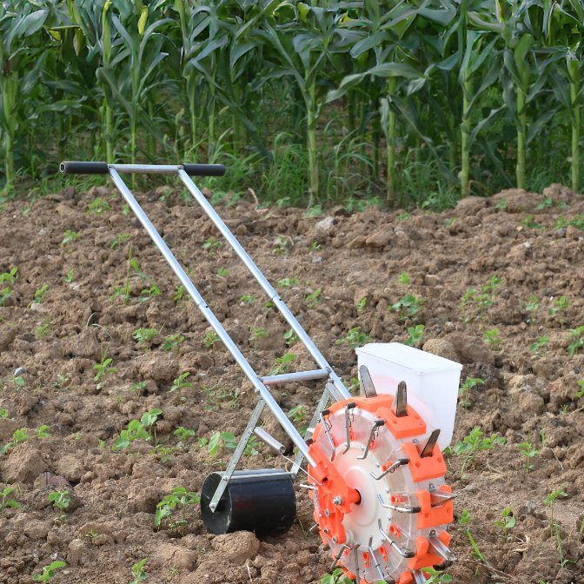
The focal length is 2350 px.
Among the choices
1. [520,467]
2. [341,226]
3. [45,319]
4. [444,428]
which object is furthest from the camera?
[341,226]

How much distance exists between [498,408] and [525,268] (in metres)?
2.78

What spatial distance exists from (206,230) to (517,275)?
93.0 inches

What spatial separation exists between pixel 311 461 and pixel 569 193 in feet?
24.3

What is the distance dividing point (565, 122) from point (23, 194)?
141 inches

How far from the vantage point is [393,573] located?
6615mm

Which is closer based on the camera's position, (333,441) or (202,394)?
(333,441)

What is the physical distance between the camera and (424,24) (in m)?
15.0

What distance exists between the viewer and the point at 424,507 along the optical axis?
20.5ft

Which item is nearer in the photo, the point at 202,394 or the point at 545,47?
the point at 202,394

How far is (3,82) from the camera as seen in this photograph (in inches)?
608

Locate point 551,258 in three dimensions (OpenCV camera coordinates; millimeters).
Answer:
(1380, -178, 12536)

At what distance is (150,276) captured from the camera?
494 inches

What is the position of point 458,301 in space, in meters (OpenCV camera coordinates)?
(0.83, 0.05, 11.78)

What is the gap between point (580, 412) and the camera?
9.51m

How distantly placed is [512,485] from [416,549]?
2135mm

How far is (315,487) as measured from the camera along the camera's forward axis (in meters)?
6.99

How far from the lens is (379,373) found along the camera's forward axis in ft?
22.3

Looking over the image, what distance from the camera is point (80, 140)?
16588 mm

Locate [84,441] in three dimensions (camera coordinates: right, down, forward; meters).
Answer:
(-0.83, 0.60, 9.36)

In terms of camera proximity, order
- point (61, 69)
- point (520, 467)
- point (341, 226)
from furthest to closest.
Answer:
point (61, 69) → point (341, 226) → point (520, 467)

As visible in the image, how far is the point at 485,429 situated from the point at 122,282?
355cm

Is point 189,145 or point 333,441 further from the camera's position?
point 189,145
